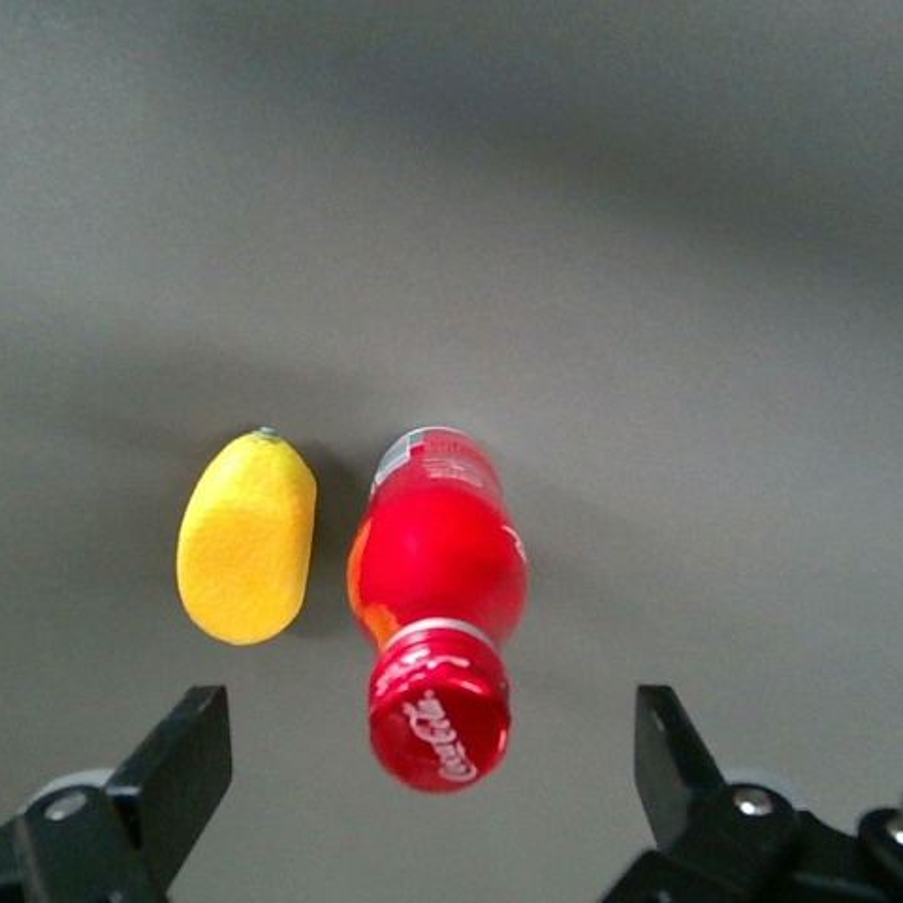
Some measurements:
Camera-to-fruit range? (Unit: inches)
10.1 inches
Quick one: lateral offset from the jaws to the fruit? (Unit: inches)
Left 2.7 inches
